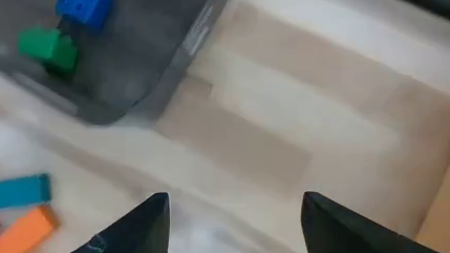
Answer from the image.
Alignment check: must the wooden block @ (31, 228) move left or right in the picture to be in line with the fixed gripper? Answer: right
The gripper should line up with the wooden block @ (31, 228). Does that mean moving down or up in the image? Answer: down
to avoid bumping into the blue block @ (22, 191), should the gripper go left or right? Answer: right
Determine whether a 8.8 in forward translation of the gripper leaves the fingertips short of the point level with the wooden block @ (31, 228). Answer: no
